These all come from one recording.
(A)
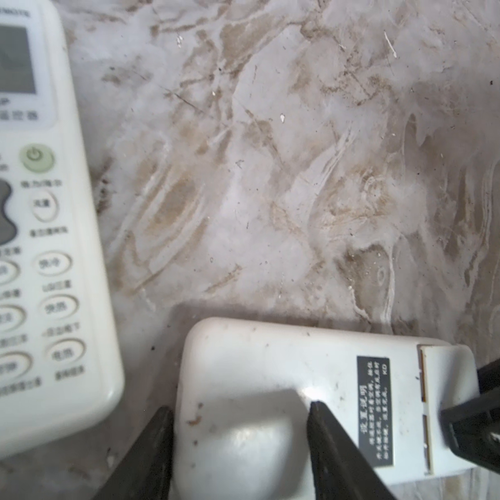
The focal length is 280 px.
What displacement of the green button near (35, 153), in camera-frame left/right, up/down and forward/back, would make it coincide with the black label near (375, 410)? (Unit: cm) right by 11.1 cm, down by 8.2 cm, forward by 2.7 cm
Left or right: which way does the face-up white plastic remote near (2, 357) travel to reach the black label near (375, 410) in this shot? right
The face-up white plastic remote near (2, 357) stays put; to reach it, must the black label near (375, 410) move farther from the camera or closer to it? closer
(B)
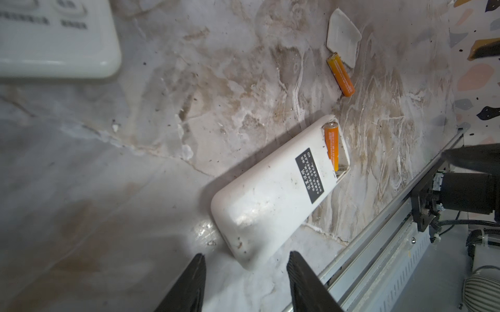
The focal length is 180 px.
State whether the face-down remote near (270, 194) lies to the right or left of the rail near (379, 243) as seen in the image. left
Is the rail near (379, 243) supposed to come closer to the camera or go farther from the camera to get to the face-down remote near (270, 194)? closer
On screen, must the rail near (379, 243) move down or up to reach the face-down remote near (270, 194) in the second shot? up
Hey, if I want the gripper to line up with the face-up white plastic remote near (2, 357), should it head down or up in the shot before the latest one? up
